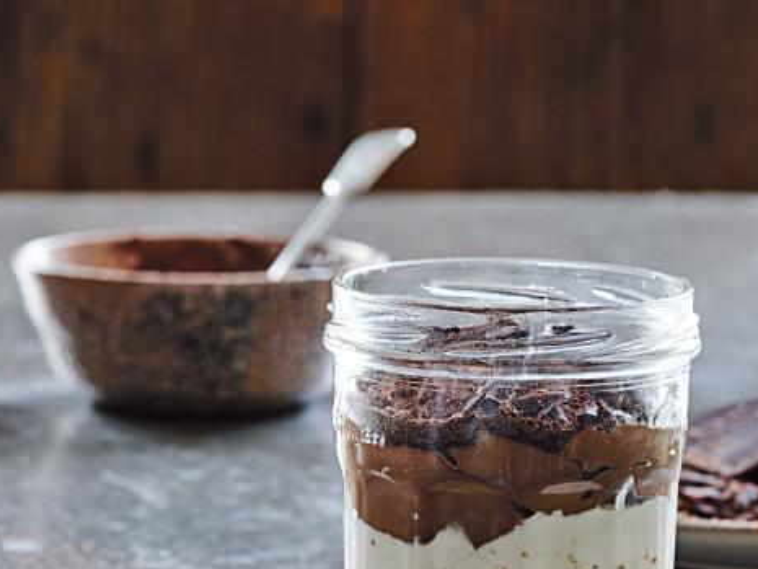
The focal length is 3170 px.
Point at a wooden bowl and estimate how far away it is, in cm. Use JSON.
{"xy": [181, 317], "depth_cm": 101.8}
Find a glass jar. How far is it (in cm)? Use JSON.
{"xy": [507, 494], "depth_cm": 65.1}
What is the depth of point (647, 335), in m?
0.663
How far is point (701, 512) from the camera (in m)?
0.826
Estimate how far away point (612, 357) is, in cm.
65.8
